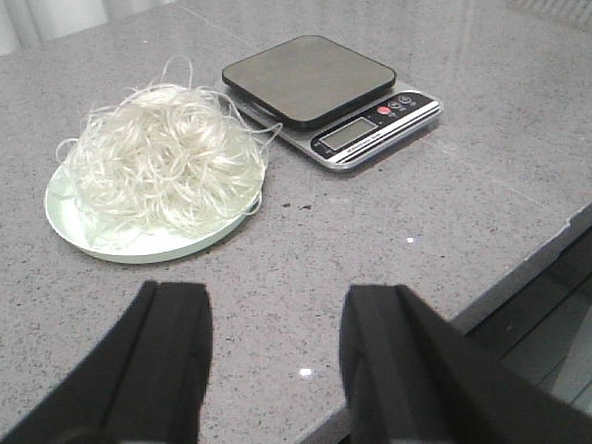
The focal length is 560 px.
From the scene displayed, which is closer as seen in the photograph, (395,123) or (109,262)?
(109,262)

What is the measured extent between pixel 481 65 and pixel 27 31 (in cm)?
59.3

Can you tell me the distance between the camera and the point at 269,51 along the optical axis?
23.60 inches

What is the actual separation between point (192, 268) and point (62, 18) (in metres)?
0.514

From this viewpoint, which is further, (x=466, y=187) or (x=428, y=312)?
(x=466, y=187)

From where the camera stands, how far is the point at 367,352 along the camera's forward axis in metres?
0.095

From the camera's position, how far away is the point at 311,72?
56.2 centimetres

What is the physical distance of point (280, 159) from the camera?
515 mm

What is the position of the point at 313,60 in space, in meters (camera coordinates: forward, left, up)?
(0.581, -0.019, 0.170)

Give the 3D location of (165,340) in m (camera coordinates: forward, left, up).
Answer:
(0.094, 0.022, -0.020)

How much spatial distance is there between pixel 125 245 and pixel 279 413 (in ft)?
0.588

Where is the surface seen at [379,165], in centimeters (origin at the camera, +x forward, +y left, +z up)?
(50.3, -7.5, 5.1)

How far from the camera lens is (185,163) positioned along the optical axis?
0.431 m

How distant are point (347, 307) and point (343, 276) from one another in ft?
0.988

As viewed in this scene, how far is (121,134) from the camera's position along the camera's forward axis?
43.6cm

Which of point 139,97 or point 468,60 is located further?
point 468,60

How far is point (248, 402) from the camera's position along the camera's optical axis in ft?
1.118

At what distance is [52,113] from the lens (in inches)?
23.48

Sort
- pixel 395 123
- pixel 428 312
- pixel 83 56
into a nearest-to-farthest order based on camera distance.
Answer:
pixel 428 312, pixel 395 123, pixel 83 56

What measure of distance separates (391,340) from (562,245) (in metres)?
0.402

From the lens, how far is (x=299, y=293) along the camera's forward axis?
399mm

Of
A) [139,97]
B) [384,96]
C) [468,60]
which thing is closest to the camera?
[139,97]

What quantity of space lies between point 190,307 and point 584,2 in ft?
2.678
